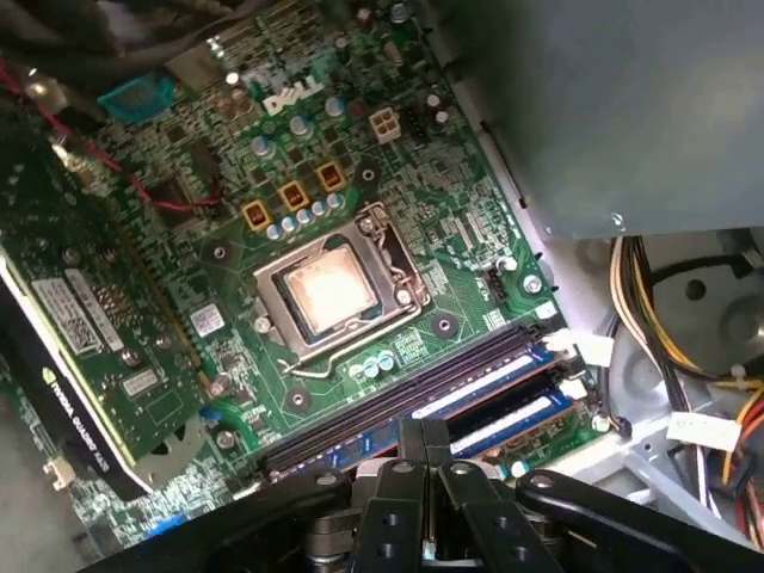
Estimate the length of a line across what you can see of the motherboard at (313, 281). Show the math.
Actual span ≈ 24.3 cm
Opposite edges: (27, 423), (500, 189)
Span in pixels = √((500 - 27)² + (423 - 189)²) = 528 px
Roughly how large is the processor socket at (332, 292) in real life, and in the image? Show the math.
Actual span ≈ 6.8 cm
Opposite edges: (272, 324), (407, 253)
Span in pixels = √((407 - 272)² + (324 - 253)²) = 153 px
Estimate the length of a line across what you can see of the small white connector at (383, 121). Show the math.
Actual span ≈ 1.3 cm
Opposite edges: (379, 110), (392, 140)
Span in pixels = √((392 - 379)² + (140 - 110)²) = 33 px
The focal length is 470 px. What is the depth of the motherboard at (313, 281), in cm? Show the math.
Distance from the camera = focal length · actual span / span in pixels = 470 · 24.3 / 528 = 21.6 cm
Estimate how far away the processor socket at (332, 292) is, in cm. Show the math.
Distance from the camera = focal length · actual span / span in pixels = 470 · 6.8 / 153 = 20.9 cm
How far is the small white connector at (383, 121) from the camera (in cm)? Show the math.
Distance from the camera = focal length · actual span / span in pixels = 470 · 1.3 / 33 = 18.5 cm
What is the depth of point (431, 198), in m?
0.209
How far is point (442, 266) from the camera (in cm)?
21.2
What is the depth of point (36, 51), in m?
0.129
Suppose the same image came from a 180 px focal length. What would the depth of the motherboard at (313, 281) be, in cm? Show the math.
Distance from the camera = focal length · actual span / span in pixels = 180 · 24.3 / 528 = 8.3 cm
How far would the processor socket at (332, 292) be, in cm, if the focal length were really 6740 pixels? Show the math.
Distance from the camera = focal length · actual span / span in pixels = 6740 · 6.8 / 153 = 299.6 cm
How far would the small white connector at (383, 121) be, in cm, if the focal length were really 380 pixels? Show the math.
Distance from the camera = focal length · actual span / span in pixels = 380 · 1.3 / 33 = 15.0 cm
